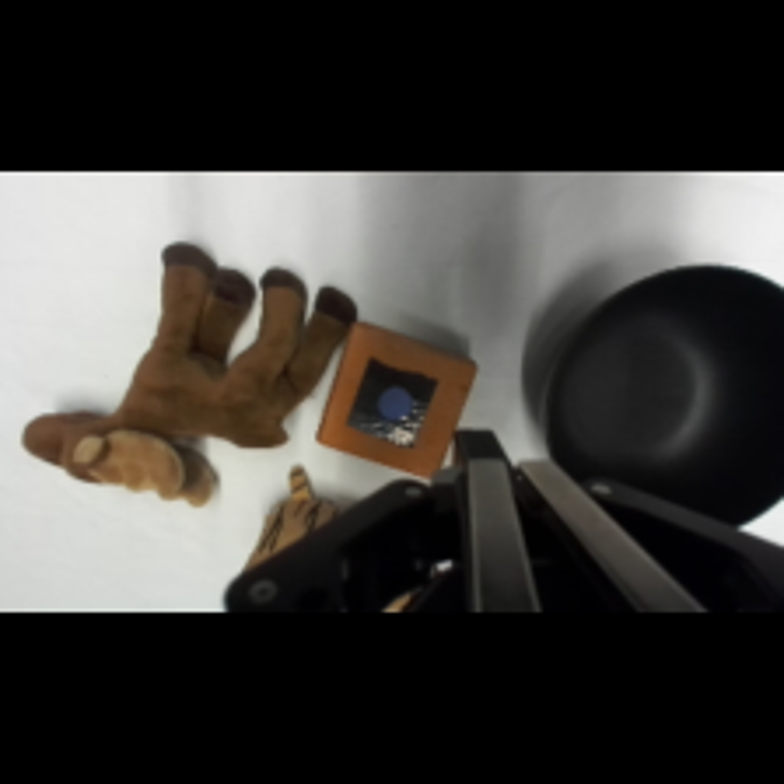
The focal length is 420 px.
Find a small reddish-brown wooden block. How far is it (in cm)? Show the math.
Pixel: (383, 372)
Edges: (377, 459), (417, 339)
Apparent size = √((417 − 377)² + (459 − 339)²) = 126 px
Actual size ≈ 9.0 cm
Depth = focal length × actual size ÷ apparent size = 420 × 9.0 ÷ 126 = 30.0 cm
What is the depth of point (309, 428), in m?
0.337
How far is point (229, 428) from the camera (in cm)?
27.7
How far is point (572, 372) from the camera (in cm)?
32.4
